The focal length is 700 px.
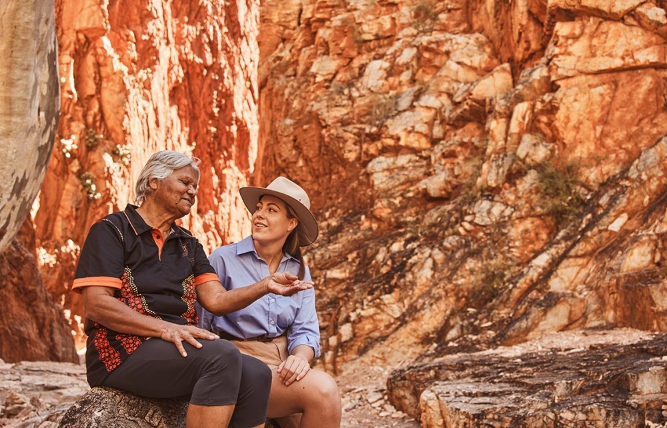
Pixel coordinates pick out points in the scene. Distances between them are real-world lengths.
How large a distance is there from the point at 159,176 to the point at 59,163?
18769 millimetres

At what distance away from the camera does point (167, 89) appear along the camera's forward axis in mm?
25891

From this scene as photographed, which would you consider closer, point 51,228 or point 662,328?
point 662,328

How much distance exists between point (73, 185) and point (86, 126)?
2003 millimetres

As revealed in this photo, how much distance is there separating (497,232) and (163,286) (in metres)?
5.76

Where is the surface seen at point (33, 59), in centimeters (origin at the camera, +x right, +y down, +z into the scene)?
(-158, -82, 368)

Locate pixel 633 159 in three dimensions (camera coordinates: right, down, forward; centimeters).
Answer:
(337, -62, 782)

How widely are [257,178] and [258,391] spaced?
11447 millimetres

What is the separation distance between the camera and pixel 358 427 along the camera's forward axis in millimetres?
5883

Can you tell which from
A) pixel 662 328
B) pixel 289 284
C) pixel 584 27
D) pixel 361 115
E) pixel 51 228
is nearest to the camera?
pixel 289 284

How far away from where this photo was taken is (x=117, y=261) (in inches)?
117

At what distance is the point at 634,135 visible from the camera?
797 cm

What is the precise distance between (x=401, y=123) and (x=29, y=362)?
235 inches

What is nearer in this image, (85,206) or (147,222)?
(147,222)

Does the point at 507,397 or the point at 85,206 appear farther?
the point at 85,206

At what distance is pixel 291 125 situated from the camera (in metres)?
12.4

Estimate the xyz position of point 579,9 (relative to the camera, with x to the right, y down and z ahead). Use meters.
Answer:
(3.07, -2.56, 8.70)

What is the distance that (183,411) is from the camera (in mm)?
3303

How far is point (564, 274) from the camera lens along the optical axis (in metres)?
7.19

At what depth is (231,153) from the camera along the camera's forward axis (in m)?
29.2

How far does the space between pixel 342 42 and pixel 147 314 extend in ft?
32.7

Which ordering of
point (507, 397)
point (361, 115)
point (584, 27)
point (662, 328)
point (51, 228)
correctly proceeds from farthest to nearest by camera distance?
1. point (51, 228)
2. point (361, 115)
3. point (584, 27)
4. point (662, 328)
5. point (507, 397)

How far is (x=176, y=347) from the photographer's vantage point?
2896mm
